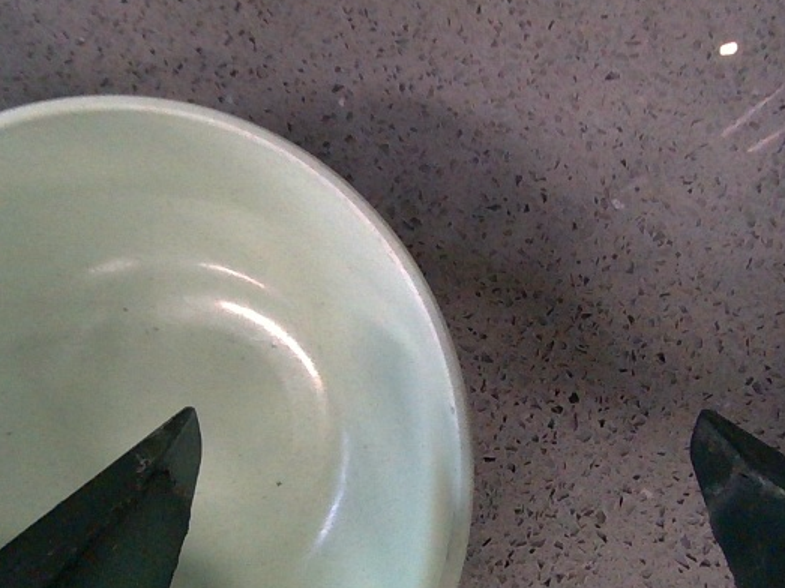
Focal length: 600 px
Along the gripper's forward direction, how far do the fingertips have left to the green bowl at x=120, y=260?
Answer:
5.5 cm from the fingertips.
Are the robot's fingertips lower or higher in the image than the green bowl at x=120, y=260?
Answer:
The robot's fingertips are lower in the image.
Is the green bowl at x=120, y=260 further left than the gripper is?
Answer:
Yes.
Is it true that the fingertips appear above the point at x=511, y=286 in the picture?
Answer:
No.
